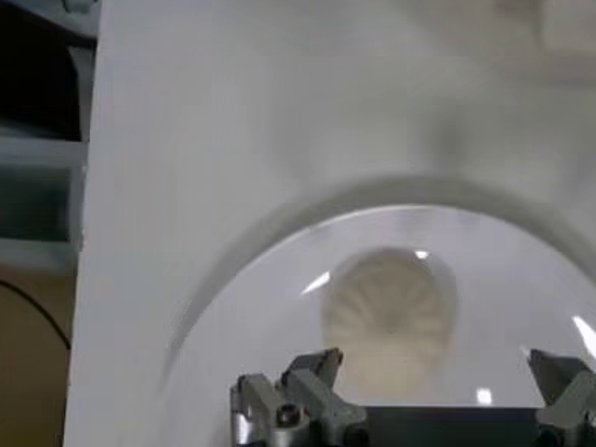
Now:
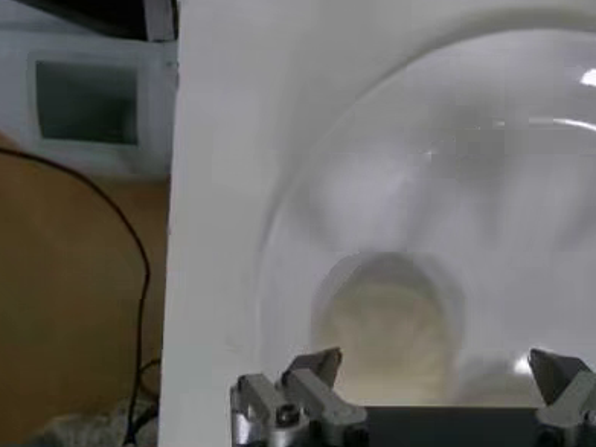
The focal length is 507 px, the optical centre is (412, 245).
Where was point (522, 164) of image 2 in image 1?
[394, 311]
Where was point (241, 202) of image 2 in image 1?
[137, 352]
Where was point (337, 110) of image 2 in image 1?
[228, 265]
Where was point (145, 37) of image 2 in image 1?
[78, 137]
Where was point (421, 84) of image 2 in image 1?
[299, 247]
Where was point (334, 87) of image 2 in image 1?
[225, 245]
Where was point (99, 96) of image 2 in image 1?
[30, 194]
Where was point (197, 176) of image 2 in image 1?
[94, 329]
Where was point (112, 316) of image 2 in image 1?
[37, 410]
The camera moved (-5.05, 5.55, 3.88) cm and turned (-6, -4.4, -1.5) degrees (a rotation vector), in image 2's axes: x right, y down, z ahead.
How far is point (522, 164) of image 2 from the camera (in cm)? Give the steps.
Same point in image 1: (394, 311)
Lens distortion: small
Without the rotation = (394, 311) rotated by (6, 4.4, 1.5) degrees = (432, 258)
Parallax in y = 258 − 164 = 94 px
Pixels from centre = 258 − 245 = 13 px
Depth = (focal length × move down − pixels from centre × move ahead) / parallax = (507 × 5.55 − 13 × 3.88) / 94 = (2813.85 − 50.44) / 94 = 2763.41 / 94 = 29.4 cm
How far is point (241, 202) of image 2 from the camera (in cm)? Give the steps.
Same point in image 1: (137, 352)
Lens distortion: small
Without the rotation = (137, 352) rotated by (6, 4.4, 1.5) degrees = (187, 288)
Parallax in y = 288 − 202 = 86 px
Pixels from centre = 288 − 245 = 43 px
Depth = (focal length × move down − pixels from centre × move ahead) / parallax = (507 × 5.55 − 43 × 3.88) / 86 = (2813.85 − 166.84) / 86 = 2647.01 / 86 = 30.8 cm
